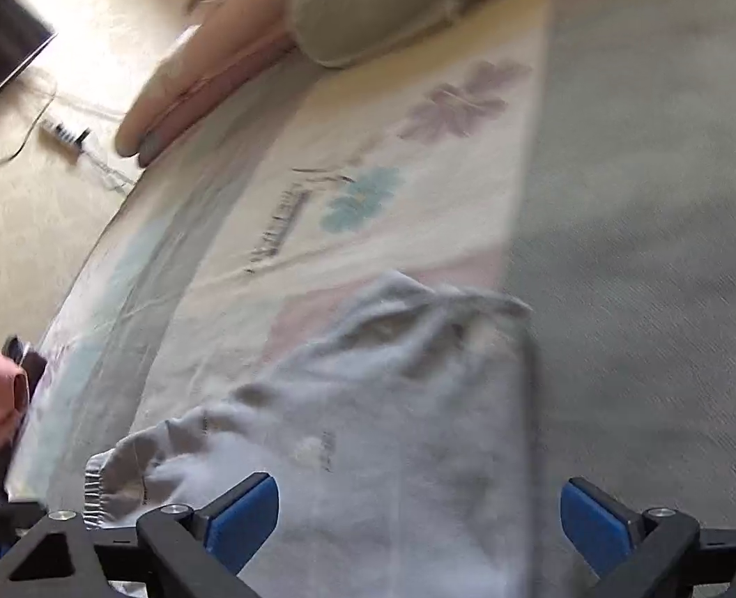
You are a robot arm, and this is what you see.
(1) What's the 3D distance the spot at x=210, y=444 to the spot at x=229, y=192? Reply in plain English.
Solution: That's roughly 0.392m.
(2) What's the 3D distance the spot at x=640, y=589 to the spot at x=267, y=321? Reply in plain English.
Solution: That's roughly 0.321m.
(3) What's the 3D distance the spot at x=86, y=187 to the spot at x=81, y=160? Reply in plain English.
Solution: That's roughly 0.116m.
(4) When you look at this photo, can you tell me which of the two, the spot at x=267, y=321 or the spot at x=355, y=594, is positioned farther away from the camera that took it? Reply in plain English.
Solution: The spot at x=267, y=321 is the farther one.
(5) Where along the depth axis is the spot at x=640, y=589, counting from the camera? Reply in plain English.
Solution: Looks like 0.057m.
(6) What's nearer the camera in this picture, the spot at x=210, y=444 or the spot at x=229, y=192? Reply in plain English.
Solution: The spot at x=210, y=444 is nearer.
